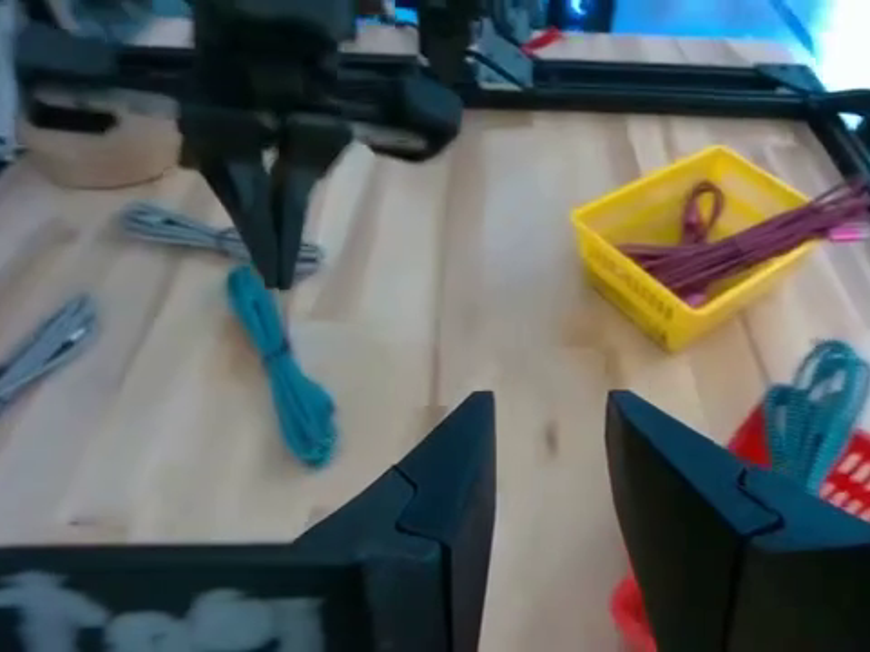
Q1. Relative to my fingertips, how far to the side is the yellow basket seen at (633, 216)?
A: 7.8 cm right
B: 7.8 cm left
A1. A

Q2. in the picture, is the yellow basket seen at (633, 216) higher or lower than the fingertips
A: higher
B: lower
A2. A

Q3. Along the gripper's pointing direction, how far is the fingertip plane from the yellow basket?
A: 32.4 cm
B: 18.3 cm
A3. A

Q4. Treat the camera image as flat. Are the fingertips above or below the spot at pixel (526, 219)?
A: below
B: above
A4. A

